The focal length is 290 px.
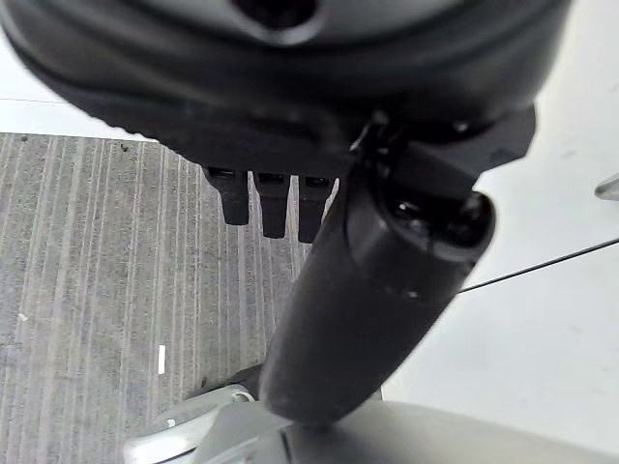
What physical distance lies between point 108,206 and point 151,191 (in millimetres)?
81

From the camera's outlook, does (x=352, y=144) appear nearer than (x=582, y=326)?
Yes

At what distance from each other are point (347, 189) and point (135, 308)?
61.0cm

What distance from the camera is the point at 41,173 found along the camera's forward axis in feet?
1.887

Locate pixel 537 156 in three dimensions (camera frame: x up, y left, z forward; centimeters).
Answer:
(8.3, -20.8, 28.1)

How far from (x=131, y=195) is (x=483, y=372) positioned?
688mm

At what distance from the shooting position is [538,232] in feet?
0.937

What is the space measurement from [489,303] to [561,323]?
83 mm

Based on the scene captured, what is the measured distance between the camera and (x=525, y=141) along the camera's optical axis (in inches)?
2.21

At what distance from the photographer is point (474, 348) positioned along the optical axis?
15.01 inches

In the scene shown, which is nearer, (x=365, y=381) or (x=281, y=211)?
(x=365, y=381)

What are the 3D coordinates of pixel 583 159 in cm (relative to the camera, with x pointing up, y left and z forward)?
(6.8, -21.8, 24.2)

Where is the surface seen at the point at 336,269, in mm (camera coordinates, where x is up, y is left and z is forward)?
(-5, -3, 57)

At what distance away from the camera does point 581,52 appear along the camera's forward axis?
9.28 inches

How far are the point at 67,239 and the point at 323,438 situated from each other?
669mm

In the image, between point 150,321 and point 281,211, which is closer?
point 281,211

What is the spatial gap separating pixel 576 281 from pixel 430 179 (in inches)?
11.29

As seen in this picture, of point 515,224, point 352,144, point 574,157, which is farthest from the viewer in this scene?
point 515,224

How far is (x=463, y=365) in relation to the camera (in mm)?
403

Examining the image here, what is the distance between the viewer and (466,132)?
52 mm

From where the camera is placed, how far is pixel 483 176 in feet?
1.131

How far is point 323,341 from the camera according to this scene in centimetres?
6.5

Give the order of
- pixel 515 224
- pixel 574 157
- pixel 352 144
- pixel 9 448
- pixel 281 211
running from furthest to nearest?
pixel 9 448 → pixel 515 224 → pixel 574 157 → pixel 281 211 → pixel 352 144
